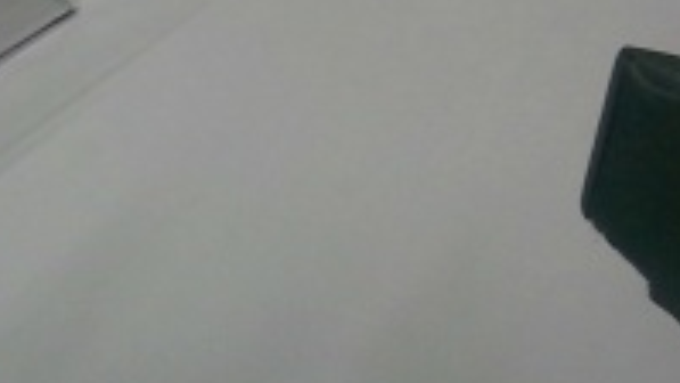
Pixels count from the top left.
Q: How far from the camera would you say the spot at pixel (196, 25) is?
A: 0.257 m.
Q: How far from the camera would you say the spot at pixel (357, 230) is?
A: 0.194 m.
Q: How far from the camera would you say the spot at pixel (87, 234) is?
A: 0.188 m.
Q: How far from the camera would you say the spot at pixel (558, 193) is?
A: 0.205 m.
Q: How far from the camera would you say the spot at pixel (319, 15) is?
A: 0.262 m.
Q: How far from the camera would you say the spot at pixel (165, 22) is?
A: 0.259 m.
